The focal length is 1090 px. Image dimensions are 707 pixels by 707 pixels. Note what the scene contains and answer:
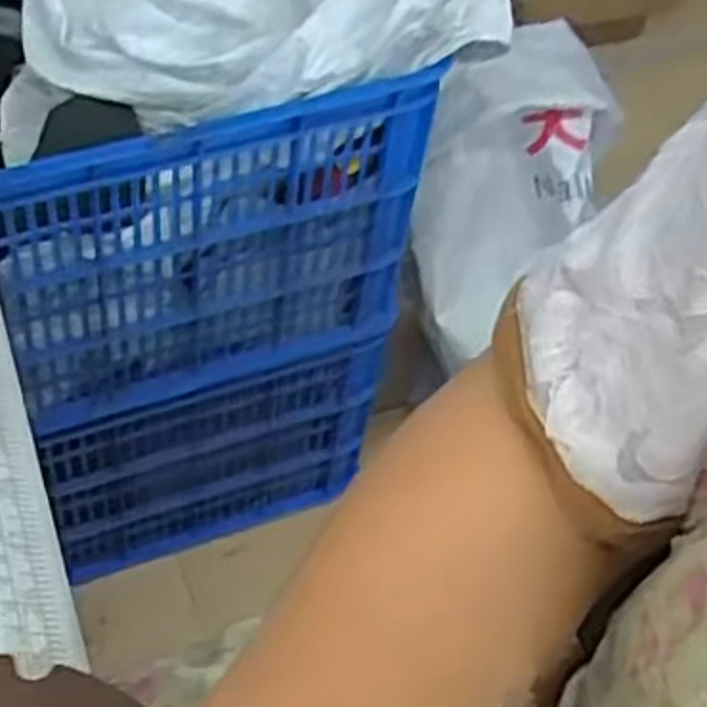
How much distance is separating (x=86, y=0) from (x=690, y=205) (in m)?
0.611

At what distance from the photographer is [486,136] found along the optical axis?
3.457 feet

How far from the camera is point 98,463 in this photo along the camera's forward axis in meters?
1.001

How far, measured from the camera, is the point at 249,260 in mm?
886

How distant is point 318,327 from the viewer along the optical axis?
995 millimetres

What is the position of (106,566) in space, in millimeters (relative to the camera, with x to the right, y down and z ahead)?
(-260, 223, 1125)

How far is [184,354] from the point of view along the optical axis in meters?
0.948

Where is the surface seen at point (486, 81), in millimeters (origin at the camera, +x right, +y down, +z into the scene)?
(114, -241, 984)

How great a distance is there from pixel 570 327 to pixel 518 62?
72.0 centimetres

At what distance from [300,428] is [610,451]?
2.539 feet

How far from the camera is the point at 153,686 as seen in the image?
0.506 metres

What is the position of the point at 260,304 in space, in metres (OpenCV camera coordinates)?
(-0.081, -0.042, 0.931)

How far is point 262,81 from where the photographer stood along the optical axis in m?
0.777

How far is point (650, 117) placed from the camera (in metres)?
1.872

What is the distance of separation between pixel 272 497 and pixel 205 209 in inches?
16.98

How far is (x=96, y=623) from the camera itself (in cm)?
106.2

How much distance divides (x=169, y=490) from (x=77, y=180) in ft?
1.415
